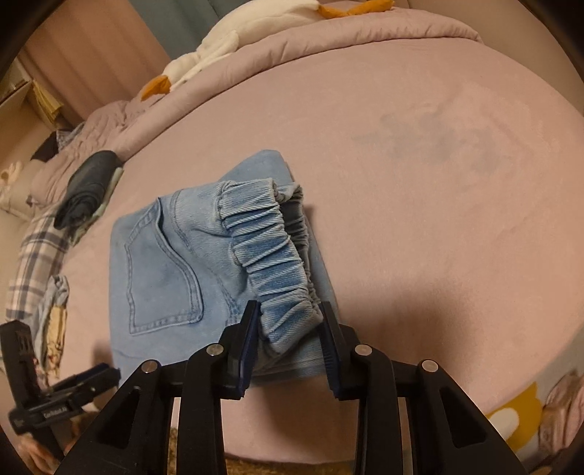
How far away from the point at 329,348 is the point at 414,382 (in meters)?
0.037

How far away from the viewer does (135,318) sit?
17.9 cm

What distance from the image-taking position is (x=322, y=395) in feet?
0.374

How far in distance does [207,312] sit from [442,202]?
0.190 metres

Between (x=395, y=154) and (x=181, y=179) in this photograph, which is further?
(x=181, y=179)

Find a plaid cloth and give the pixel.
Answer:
[36,256]

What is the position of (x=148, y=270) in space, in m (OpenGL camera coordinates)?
(-0.136, -0.019, -0.182)

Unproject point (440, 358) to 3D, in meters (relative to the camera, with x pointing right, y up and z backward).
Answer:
(0.084, -0.061, -0.097)

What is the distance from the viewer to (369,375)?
0.063 metres

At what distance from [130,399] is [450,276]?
16.9cm

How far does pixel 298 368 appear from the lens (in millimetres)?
116

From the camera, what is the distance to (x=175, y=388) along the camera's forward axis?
2.42 inches

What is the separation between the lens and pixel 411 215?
14.3 cm

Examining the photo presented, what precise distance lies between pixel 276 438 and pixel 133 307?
181mm

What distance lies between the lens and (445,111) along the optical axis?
17.3 cm

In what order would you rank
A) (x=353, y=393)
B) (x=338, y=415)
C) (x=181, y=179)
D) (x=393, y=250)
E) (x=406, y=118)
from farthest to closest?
(x=181, y=179), (x=406, y=118), (x=393, y=250), (x=338, y=415), (x=353, y=393)

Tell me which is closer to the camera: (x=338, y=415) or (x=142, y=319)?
(x=338, y=415)

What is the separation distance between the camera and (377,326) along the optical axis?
12.1cm
